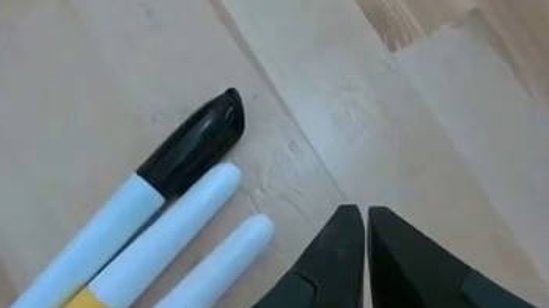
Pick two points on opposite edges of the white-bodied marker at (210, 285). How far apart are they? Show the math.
True size ≈ 1.1 cm
Endpoints: (193, 268), (220, 296)
Apparent size = √((220 - 193)² + (296 - 268)²) = 39 px
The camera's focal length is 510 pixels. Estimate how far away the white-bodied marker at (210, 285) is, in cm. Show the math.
Depth = focal length × true size / apparent size = 510 × 1.1 / 39 = 14.4 cm
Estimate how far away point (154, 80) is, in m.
0.163
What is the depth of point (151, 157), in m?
0.148
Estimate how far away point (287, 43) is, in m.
0.176
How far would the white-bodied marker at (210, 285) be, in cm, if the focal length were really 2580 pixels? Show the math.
Depth = focal length × true size / apparent size = 2580 × 1.1 / 39 = 72.8 cm
